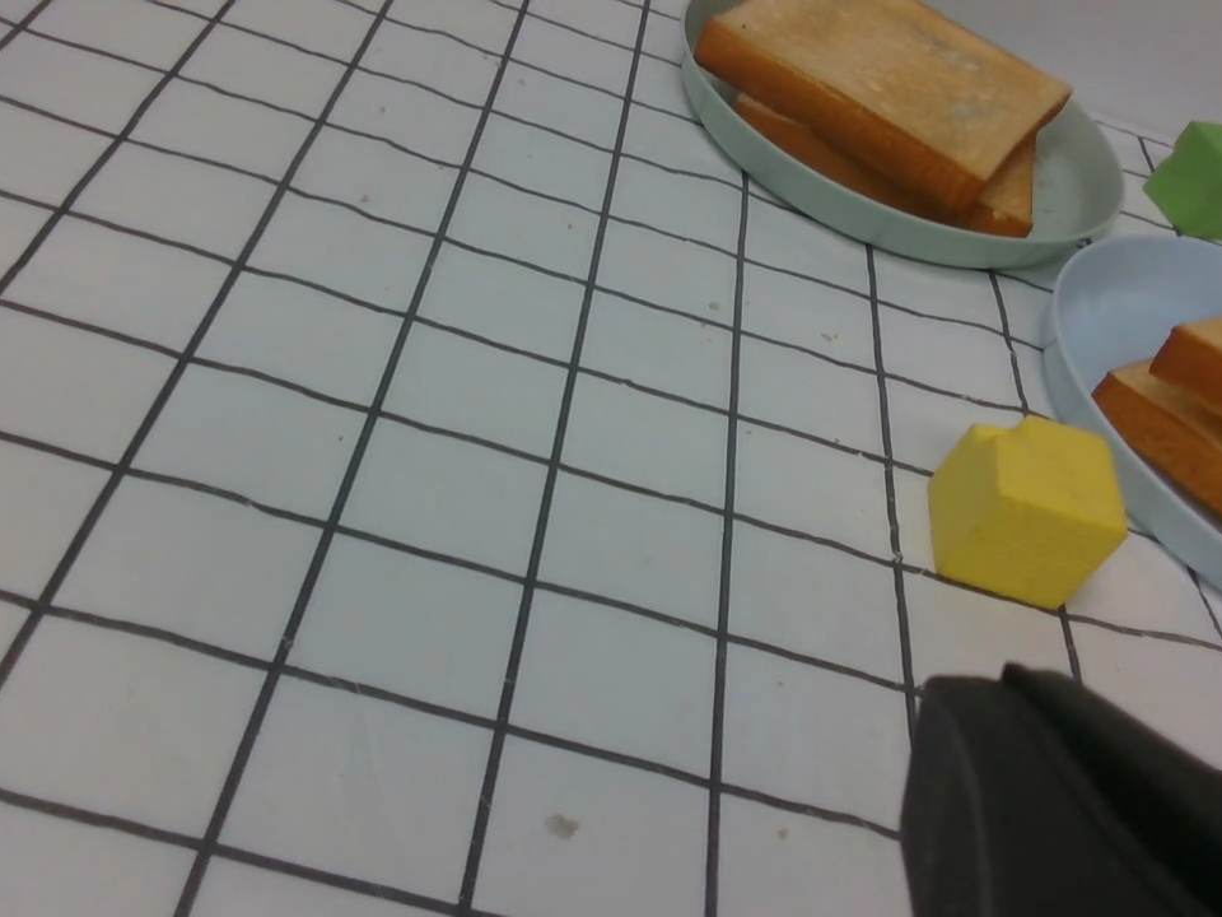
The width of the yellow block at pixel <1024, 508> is 2 in.
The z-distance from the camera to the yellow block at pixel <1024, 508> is 11 in.
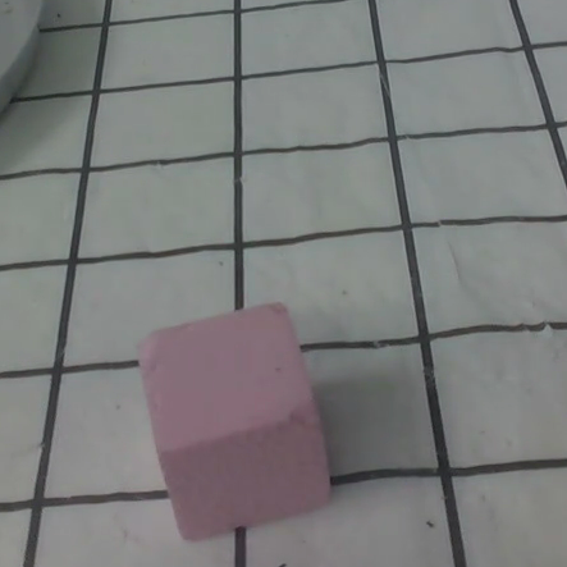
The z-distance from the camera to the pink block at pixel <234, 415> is 10 in.
